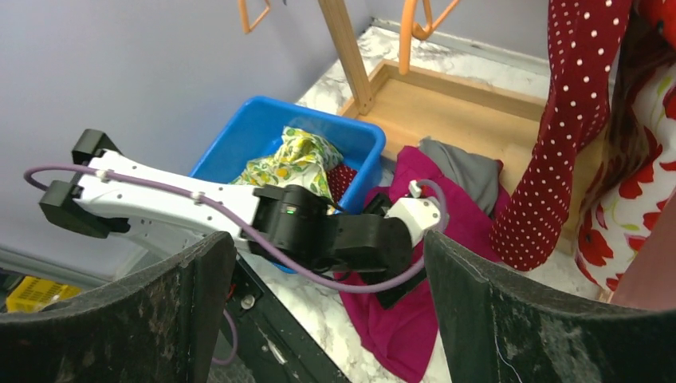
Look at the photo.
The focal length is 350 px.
Question: Judging from the image, how far is the spot at (x=347, y=309) from the spot at (x=88, y=113) (centimeters)?
Answer: 62

Question: Is the spot at (x=68, y=199) at a shallower depth than the spot at (x=347, y=309)?
Answer: Yes.

Question: which one is more distant the spot at (x=88, y=113) or the spot at (x=314, y=199)
Answer: spot at (x=88, y=113)

Question: The spot at (x=508, y=157) closer than 32 cm to the lens?
Answer: No.

Question: From the camera, how far is the spot at (x=22, y=191) (centimeters)?
Answer: 66

Question: How far from the camera would you say the spot at (x=348, y=330) is (centimeters)?
Answer: 61

Question: Now find how far the spot at (x=68, y=199) is from the spot at (x=348, y=330). (Unit: centimeters)
Answer: 46

